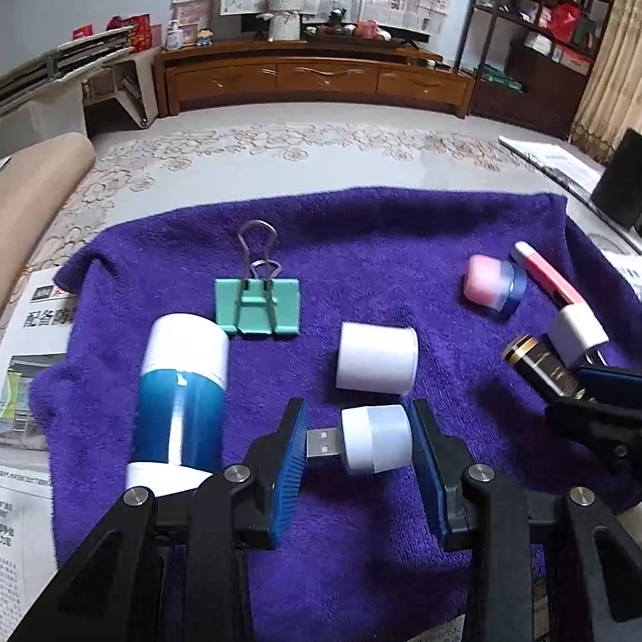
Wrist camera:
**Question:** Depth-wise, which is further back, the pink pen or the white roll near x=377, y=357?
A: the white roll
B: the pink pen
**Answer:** B: the pink pen

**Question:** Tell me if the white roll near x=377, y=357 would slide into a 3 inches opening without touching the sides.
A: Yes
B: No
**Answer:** A: Yes

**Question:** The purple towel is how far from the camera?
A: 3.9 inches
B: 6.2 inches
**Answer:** A: 3.9 inches

